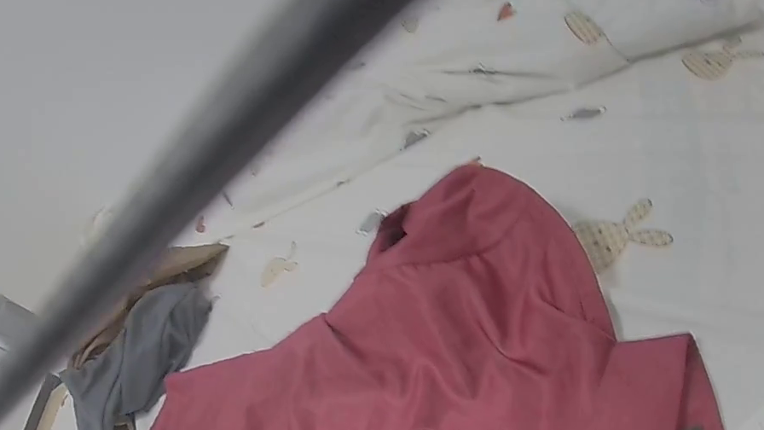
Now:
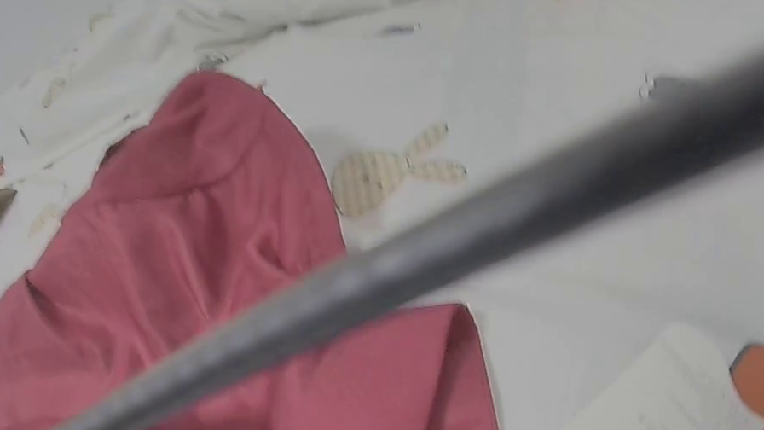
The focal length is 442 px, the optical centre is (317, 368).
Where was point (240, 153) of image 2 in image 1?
[506, 227]
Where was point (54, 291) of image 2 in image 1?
[354, 331]
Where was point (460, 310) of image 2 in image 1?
[689, 337]
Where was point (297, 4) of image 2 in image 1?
[493, 89]
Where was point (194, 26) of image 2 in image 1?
[400, 106]
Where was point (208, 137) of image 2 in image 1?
[478, 215]
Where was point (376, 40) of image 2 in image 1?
[571, 122]
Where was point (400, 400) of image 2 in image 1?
[660, 396]
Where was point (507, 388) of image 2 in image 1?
[721, 387]
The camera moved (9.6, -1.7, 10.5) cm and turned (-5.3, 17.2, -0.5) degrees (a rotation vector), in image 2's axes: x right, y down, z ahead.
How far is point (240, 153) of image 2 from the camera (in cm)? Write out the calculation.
Match in image 1: (506, 227)
Lens distortion: too large to triangulate
Depth ≈ 24.4 cm
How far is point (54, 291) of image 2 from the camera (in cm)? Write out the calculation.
Match in image 1: (354, 331)
Lens distortion: too large to triangulate
Depth ≈ 26.7 cm
